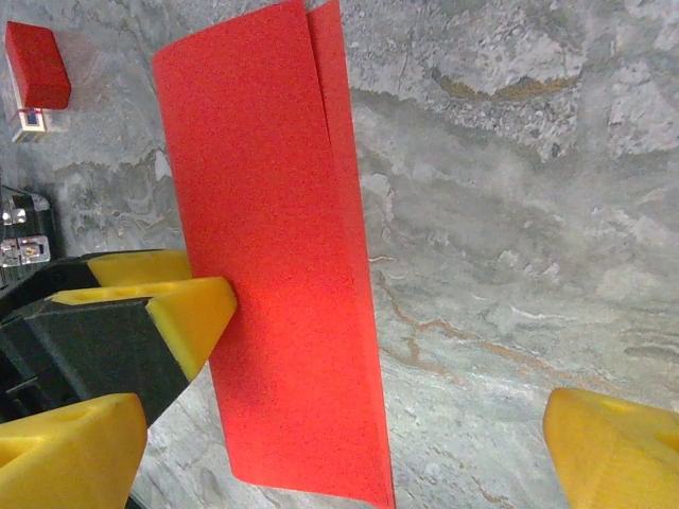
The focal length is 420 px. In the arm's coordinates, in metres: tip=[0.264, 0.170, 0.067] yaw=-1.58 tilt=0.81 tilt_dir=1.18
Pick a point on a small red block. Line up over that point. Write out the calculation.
Small red block: pixel (38, 69)
Going straight down, the gripper lands at: (461, 344)
Error right in the image ≈ -0.353 m
Error up in the image ≈ 0.146 m
Image right, in the arm's axes = (cos(yaw), sin(yaw)) = (cos(-1.58), sin(-1.58)) = (-0.009, -1.000)
Image up, in the arm's axes = (-sin(yaw), cos(yaw)) = (1.000, -0.009)
Move = error right × image right + error up × image up = -0.353 × (-0.009, -1.000) + 0.146 × (1.000, -0.009) = (0.149, 0.352) m
Goal = tip + move = (0.264, 0.170) + (0.149, 0.352) = (0.413, 0.522) m
Distance to move = √(0.149² + 0.352²) = 0.382 m
Lined up before the move (within 0.02 m)? 0.382 ≥ 0.02, so no
